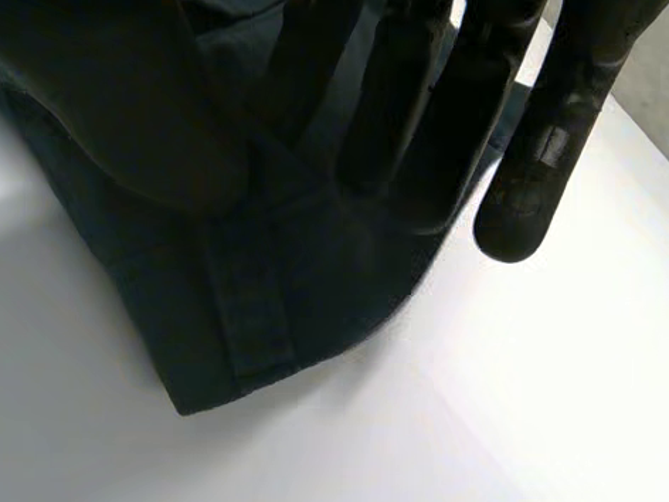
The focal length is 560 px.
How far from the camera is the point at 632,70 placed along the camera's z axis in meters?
0.595

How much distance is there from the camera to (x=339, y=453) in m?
0.160

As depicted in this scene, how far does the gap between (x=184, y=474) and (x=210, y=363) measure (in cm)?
2.6

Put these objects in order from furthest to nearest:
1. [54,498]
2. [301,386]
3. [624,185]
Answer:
[624,185]
[301,386]
[54,498]

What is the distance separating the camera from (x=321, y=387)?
0.548 ft

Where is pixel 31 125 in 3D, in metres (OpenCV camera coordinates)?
(-0.081, -0.034, 0.148)

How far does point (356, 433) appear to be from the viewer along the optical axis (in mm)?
167

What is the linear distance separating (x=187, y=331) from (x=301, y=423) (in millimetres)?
43

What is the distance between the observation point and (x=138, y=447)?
0.423 feet

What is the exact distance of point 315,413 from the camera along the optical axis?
6.37 inches

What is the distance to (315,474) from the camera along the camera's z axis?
0.153m

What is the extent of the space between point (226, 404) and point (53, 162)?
7.8 centimetres

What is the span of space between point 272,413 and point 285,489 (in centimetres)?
2.0

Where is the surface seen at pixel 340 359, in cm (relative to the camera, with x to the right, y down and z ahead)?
(0.2, 3.4, 17.7)

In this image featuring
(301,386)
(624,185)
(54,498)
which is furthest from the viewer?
(624,185)

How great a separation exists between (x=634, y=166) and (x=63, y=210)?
0.508 m

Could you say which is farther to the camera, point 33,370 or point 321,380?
point 321,380

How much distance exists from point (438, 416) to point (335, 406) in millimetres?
44

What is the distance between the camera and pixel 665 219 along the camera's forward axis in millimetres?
480

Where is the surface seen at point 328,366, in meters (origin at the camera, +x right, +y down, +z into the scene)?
(-0.002, 0.036, 0.173)

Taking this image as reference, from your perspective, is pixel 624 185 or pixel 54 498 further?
pixel 624 185

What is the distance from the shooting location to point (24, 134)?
0.150 metres

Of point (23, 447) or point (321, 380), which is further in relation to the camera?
point (321, 380)
